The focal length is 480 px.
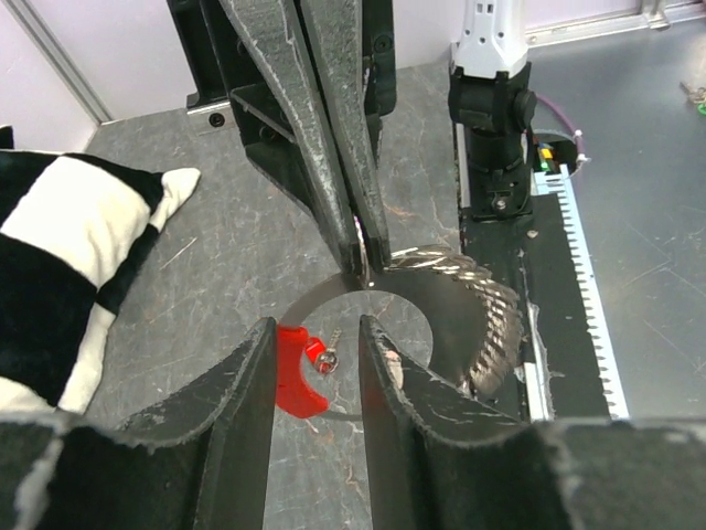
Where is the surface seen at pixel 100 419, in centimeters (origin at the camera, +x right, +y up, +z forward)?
(-29.4, -17.9, 53.4)

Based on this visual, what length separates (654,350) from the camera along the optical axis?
1.486 feet

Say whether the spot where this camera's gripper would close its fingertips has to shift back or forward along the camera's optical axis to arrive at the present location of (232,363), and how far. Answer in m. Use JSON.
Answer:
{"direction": "back", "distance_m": 0.045}

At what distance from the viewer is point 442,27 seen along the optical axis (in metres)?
0.801

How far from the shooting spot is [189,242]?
681mm

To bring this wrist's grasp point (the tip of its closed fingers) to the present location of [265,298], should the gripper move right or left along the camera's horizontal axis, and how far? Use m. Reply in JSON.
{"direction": "left", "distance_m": 0.098}

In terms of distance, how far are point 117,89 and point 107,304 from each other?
1.811 ft

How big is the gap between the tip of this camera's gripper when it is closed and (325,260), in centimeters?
45.7

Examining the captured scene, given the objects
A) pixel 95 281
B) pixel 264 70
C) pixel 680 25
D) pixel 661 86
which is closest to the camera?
pixel 264 70

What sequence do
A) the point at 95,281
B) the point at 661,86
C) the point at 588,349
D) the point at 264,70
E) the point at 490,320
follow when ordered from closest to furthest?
1. the point at 264,70
2. the point at 490,320
3. the point at 588,349
4. the point at 95,281
5. the point at 661,86

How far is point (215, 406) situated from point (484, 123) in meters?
0.516

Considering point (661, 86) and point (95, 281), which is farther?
point (661, 86)

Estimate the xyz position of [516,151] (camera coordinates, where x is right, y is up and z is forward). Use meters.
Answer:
(0.196, 0.136, 0.588)

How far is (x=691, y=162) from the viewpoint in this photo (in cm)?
57.0

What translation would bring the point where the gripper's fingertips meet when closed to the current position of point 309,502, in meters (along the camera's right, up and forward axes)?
(-0.029, -0.200, 0.287)

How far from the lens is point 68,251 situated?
1.818 ft

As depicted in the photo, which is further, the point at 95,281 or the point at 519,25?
the point at 95,281

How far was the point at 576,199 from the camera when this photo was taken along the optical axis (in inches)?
22.65

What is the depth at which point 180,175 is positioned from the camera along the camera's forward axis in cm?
74.7

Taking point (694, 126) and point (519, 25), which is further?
point (694, 126)

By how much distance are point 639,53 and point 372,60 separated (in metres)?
0.710

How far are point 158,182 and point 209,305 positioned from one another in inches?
9.29

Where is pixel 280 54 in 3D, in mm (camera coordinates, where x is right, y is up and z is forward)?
(-18, 53, 119)

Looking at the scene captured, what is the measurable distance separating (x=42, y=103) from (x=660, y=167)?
3.275ft

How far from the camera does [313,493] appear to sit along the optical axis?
0.440 m

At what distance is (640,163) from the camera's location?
0.586 m

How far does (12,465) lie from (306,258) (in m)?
0.585
